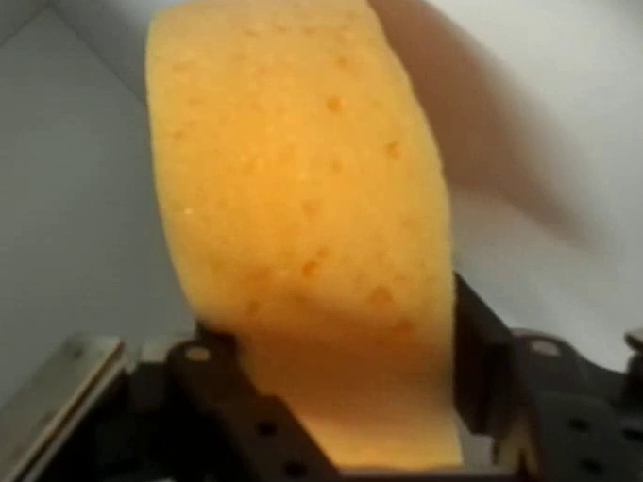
Point (309, 45) or point (42, 51): which one is nearer the camera? Answer in a sentence. Answer: Point (309, 45) is closer.
What distance is point (271, 439) from the camera at? Tell me briefly. Answer: Approximately 9.3 centimeters.
I'd like to know which is nearer the camera: point (501, 200) or the sponge located at (301, 150). Tell me briefly. Answer: Going with the sponge located at (301, 150).
